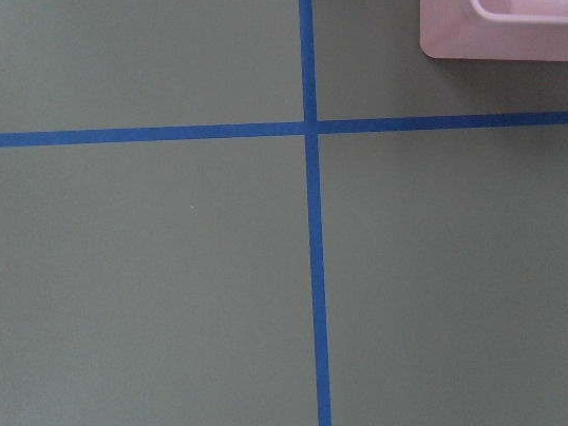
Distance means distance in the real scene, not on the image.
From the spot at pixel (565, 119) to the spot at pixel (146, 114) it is 31.9 cm.
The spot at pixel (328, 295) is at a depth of 37.3 cm.
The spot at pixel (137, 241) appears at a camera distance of 35.9 cm.
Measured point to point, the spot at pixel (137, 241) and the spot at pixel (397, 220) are 19.5 cm apart.
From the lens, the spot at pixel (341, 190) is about 37.1 cm away.
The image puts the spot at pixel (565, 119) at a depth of 38.6 cm.
